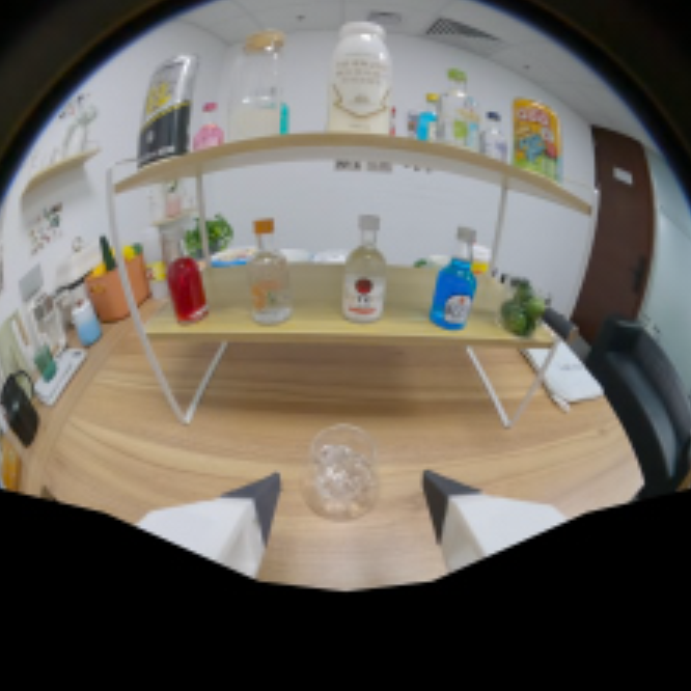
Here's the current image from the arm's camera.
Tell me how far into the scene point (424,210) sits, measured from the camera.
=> 1808 millimetres
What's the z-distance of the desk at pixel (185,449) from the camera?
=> 298 millimetres
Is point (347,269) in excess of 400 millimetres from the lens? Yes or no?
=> No
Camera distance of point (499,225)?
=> 355 millimetres
